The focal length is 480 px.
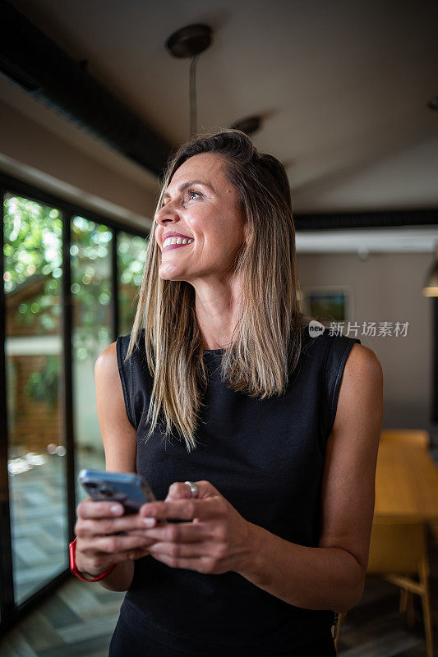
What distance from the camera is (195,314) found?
121cm

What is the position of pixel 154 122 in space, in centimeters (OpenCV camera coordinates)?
(-43, -137, 321)

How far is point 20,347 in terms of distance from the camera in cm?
313

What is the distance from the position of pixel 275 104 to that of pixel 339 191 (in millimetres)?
2121

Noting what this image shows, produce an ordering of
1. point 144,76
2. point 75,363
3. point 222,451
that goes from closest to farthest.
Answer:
point 222,451
point 144,76
point 75,363

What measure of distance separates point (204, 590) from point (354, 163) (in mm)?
4174

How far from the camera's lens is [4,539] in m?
2.82

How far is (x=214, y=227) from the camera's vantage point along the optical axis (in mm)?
1055

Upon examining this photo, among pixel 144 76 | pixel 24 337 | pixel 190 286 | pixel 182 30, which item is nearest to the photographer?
pixel 190 286

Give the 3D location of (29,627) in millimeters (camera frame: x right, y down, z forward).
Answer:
(-1176, 1851, 3002)

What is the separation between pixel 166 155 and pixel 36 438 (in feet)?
6.85

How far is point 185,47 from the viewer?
230 centimetres

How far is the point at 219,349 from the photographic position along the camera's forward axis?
3.67ft

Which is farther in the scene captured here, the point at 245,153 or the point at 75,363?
the point at 75,363

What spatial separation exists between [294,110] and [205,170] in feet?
8.23

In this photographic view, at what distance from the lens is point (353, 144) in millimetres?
4012

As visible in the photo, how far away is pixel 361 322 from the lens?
5.75ft

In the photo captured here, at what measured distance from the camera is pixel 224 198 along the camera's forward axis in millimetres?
1087

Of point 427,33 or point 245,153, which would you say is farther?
point 427,33

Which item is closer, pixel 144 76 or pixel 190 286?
pixel 190 286

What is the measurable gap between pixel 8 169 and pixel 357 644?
11.5 feet

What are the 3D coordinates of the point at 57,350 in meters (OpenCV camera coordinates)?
(-1.19, 0.16, 3.59)

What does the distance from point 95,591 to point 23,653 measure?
2.42 ft
